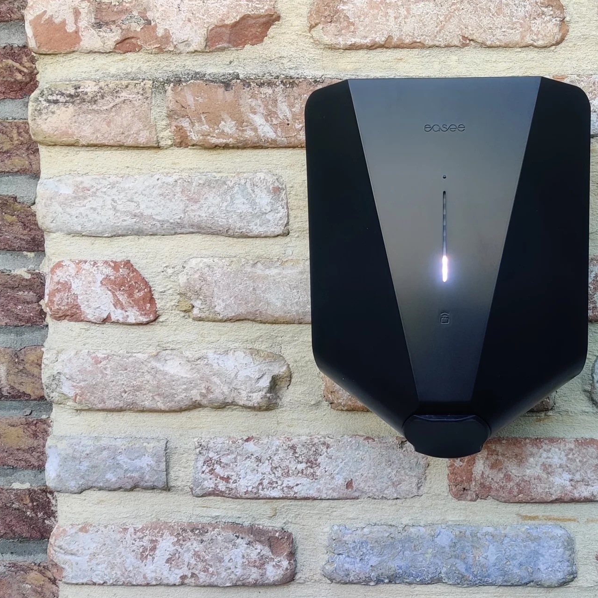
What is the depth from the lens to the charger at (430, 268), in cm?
63.2
